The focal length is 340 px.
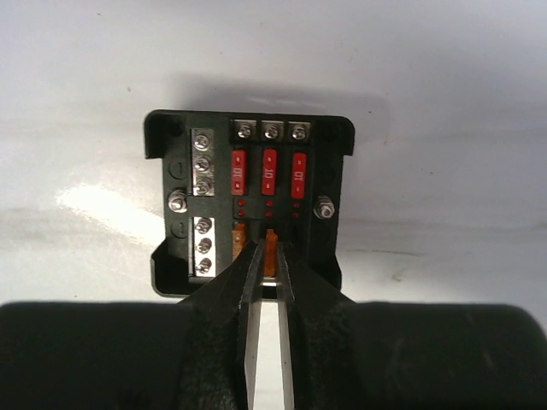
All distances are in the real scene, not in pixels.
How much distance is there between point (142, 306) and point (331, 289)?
0.210 feet

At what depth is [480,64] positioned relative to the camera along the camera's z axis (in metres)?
0.161

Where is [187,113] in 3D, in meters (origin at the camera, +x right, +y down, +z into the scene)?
(-0.038, -0.040, 0.144)

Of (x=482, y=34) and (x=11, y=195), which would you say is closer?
(x=482, y=34)

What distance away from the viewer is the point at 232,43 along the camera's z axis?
160mm

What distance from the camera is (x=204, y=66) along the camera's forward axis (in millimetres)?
163

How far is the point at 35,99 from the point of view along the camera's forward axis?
0.169 metres

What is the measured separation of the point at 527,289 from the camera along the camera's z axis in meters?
0.189

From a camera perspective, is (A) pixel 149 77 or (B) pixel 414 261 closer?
(A) pixel 149 77

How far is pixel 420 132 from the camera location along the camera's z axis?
0.554 feet

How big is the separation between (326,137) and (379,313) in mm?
126

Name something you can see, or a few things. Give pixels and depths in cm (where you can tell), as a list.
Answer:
- fuse box (329, 175): 15.6 cm
- orange fuse (271, 247)

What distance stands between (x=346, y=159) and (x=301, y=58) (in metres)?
0.054

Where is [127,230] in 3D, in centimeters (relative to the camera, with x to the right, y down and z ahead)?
(-8.2, 1.3, 18.4)

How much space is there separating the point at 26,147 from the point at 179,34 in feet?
0.328

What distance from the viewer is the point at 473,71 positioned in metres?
0.161

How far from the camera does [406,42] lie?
0.159 m
